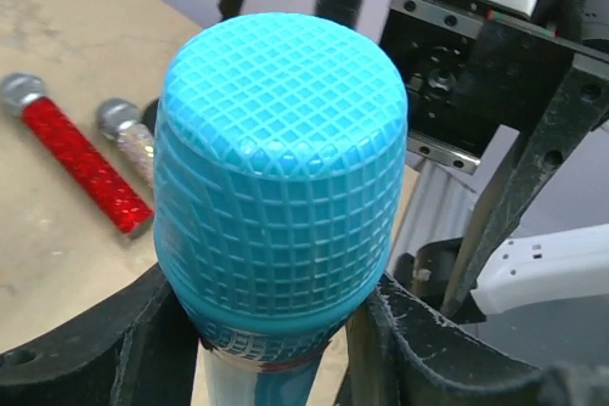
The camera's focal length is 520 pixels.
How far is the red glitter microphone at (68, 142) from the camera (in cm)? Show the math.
Actual span ≈ 22.2 cm
Opposite edges: (6, 76), (143, 222)
Span in pixels = √((143 − 6)² + (222 − 76)²) = 200 px
Distance from the camera = focal length × actual span / span in pixels = 520 × 22.2 / 200 = 57.7 cm
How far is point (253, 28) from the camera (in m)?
0.084
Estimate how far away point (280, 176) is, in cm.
6.8
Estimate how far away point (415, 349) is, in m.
0.075
